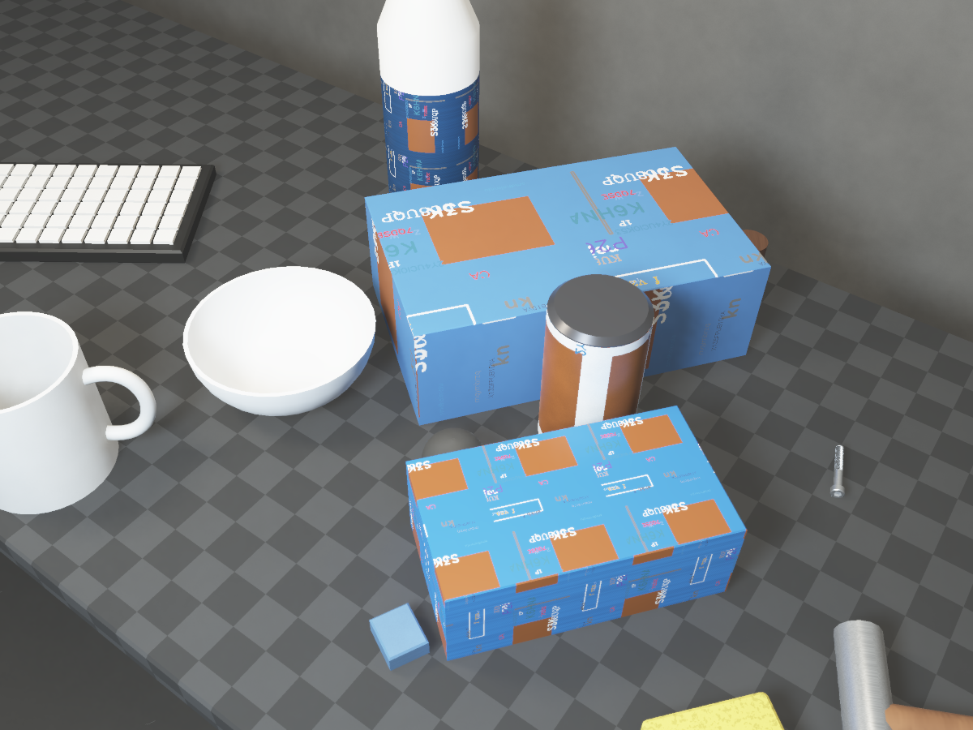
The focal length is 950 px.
farther from viewpoint the spot at (x=141, y=419) vs the spot at (x=529, y=565)	the spot at (x=141, y=419)
the bolt located at (x=838, y=474) z distance from camera	63.7 cm
range to the box located at (x=569, y=530)	53.3 cm
